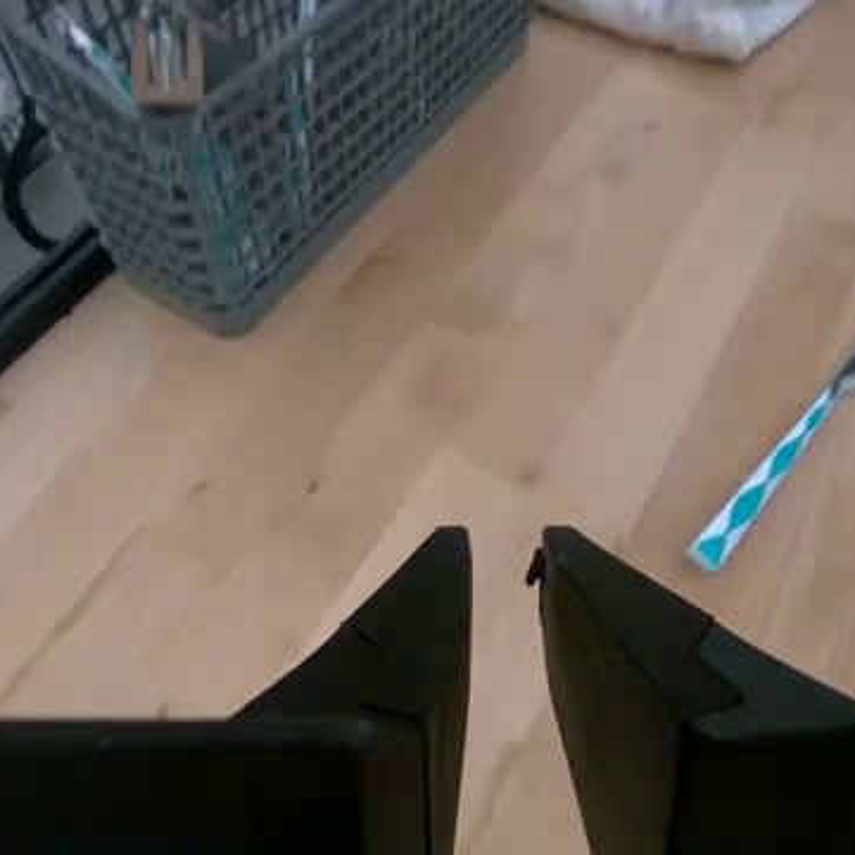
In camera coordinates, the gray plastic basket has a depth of 0.349 metres.
